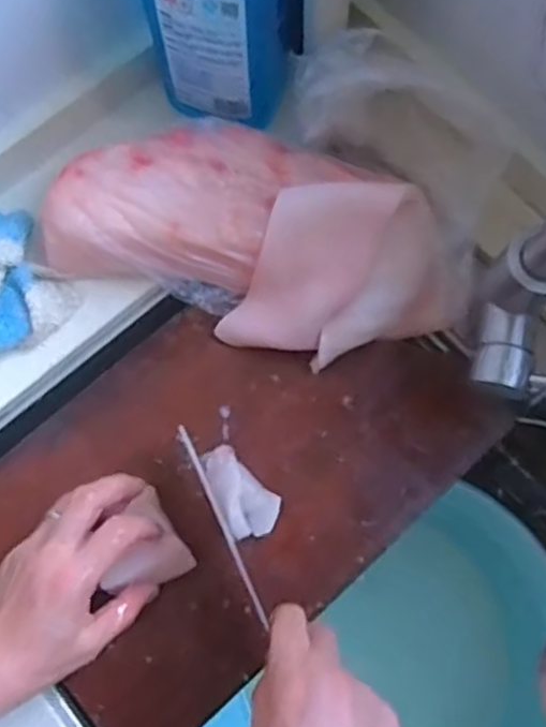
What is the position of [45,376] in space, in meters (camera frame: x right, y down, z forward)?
(-0.175, 0.010, 0.534)

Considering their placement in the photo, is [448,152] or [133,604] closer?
[133,604]

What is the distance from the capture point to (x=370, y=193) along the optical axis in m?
0.474

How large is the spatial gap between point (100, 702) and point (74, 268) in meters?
0.310

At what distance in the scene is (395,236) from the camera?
0.487 metres

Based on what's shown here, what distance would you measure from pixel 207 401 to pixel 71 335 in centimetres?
11.8

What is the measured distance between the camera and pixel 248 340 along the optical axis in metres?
0.532

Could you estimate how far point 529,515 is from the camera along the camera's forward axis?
0.592 meters

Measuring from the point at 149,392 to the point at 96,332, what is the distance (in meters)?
0.064

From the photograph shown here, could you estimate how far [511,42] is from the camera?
465 millimetres

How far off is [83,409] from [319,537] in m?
0.205

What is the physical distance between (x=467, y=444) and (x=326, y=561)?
0.444ft

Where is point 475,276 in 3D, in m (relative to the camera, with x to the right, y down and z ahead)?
(0.138, -0.060, 0.474)

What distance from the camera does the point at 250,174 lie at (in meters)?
0.495

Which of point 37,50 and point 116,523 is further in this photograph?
point 37,50

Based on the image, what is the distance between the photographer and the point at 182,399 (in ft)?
1.769

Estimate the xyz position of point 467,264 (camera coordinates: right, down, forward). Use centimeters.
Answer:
(13.2, -6.8, 47.4)

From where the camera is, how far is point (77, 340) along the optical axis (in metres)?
0.541

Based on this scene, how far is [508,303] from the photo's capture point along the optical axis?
456mm

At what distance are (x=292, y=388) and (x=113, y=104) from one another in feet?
0.896

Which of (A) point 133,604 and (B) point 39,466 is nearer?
(A) point 133,604
